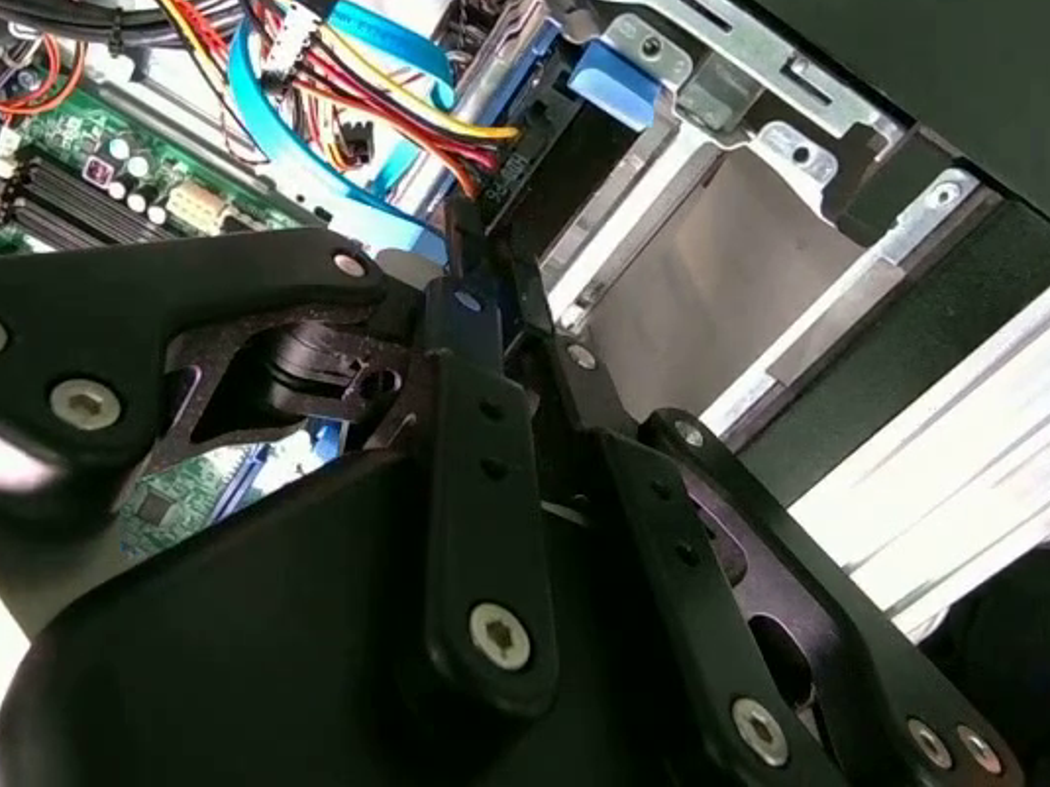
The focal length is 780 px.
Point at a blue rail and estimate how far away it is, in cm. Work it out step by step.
Pixel: (621, 81)
Endpoints: (579, 60), (654, 114)
Span in the image = √((654 - 579)² + (114 - 60)²) = 92 px
Real span ≈ 1.7 cm
Depth = focal length · real span / span in the image = 780 · 1.7 / 92 = 14.4 cm
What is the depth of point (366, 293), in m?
0.110
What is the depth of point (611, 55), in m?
0.143
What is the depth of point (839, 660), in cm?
9.0
